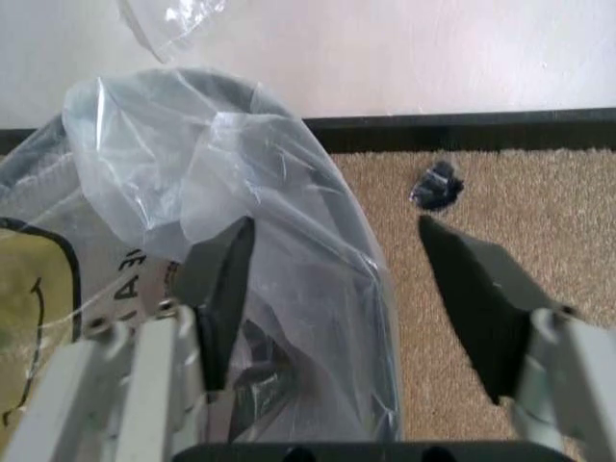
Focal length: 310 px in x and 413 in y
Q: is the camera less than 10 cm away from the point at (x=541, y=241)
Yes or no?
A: No.
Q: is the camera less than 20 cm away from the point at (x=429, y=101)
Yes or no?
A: No.
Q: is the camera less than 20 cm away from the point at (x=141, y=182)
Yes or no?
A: Yes.
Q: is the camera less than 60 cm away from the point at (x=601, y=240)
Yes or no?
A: Yes.
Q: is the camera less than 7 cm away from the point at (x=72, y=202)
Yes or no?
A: No.
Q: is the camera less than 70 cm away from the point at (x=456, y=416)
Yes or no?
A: Yes.
